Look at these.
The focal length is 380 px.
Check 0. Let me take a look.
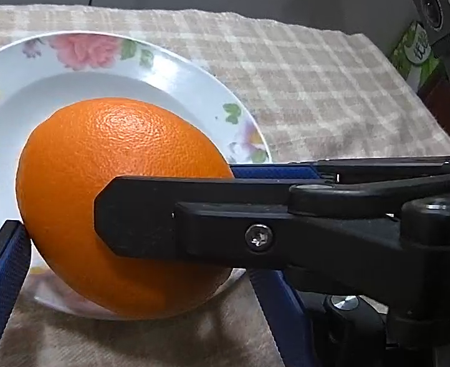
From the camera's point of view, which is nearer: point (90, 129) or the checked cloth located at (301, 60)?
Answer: point (90, 129)
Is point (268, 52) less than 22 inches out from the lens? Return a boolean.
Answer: true
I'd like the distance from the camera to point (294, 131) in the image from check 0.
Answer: approx. 11.7 inches
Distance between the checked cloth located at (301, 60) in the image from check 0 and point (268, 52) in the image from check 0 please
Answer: approx. 1.6 inches
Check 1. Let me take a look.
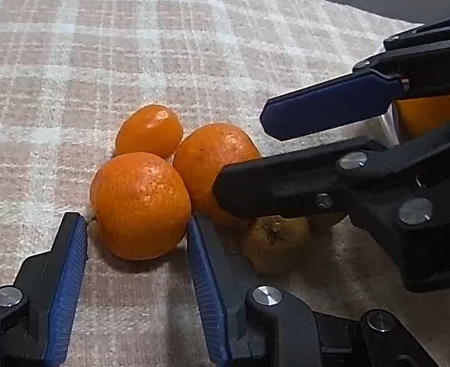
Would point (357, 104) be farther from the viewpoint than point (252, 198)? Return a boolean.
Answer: true
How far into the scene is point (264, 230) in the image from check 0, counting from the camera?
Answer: approx. 2.8 inches
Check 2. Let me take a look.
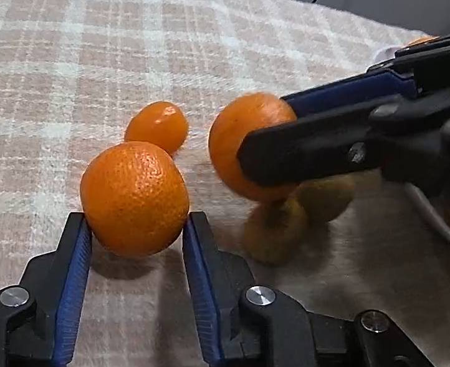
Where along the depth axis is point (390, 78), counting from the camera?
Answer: approx. 5.3 inches
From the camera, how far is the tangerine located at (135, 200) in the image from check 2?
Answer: approx. 4.1 inches
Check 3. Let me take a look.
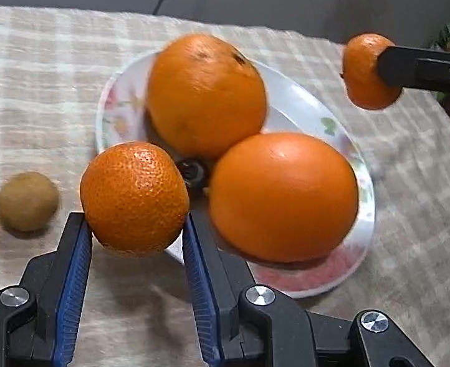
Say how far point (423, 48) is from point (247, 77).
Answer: approx. 33.5 inches
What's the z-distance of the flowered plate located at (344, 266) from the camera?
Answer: approx. 7.7 inches
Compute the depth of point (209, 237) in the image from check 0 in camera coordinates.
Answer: approx. 2.9 inches
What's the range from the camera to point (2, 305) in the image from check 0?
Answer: approx. 3.1 inches
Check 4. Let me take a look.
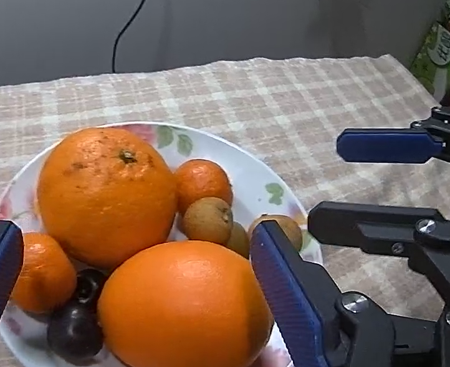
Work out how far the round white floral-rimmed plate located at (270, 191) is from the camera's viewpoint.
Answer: approx. 9.5 inches
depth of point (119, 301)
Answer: approx. 5.8 inches
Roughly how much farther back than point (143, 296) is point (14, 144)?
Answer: approx. 3.8 inches
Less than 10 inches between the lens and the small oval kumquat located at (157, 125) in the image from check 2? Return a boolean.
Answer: true
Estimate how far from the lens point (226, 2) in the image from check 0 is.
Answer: approx. 21.3 inches
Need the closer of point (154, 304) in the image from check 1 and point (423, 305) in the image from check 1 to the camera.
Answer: point (154, 304) in the image from check 1
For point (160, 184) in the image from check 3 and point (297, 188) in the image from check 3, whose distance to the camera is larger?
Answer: point (297, 188) in the image from check 3
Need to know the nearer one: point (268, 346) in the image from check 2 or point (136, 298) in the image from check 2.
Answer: point (268, 346) in the image from check 2
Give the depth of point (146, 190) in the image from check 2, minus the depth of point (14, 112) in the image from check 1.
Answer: -1.6 inches
